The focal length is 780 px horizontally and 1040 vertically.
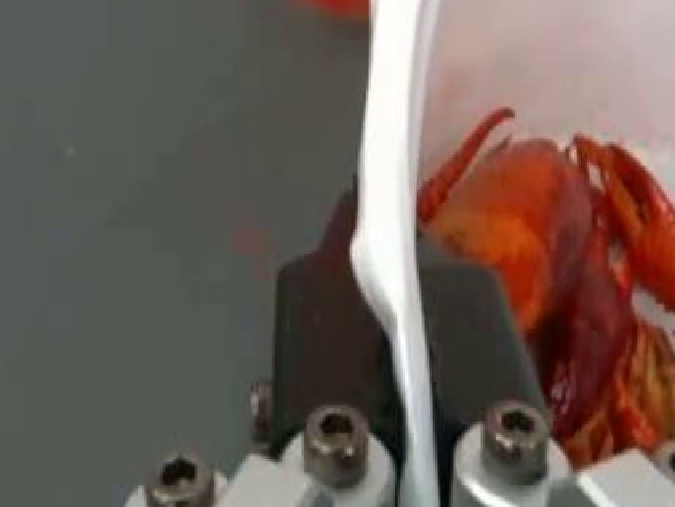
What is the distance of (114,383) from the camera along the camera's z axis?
0.607 feet

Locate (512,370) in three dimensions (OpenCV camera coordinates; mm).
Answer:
(23, 11, 103)

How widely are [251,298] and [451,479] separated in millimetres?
120

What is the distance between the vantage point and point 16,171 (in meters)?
0.205

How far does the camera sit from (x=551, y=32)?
0.628 ft

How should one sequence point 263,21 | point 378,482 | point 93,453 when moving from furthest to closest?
1. point 263,21
2. point 93,453
3. point 378,482

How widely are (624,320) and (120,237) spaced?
0.127 metres

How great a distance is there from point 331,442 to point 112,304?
0.118 meters

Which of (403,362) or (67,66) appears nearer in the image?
(403,362)

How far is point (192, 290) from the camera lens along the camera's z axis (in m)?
0.202

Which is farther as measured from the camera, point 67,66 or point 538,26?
point 67,66

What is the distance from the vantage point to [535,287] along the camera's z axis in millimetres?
163

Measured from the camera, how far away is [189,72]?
0.236 m

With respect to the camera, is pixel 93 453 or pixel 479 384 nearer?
pixel 479 384

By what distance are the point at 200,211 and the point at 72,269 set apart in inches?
1.45

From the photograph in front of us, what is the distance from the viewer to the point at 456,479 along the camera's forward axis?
0.090 meters

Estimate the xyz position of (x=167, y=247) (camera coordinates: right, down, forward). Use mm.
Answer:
(-46, -1, 206)

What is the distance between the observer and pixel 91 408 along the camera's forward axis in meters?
0.181

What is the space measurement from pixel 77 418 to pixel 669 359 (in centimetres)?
14.2

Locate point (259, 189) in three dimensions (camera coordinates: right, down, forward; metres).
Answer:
(-0.023, -0.014, 0.223)

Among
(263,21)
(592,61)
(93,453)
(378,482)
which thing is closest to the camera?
(378,482)

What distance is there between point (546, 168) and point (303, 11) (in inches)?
4.48

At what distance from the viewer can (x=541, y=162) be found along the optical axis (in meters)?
0.175
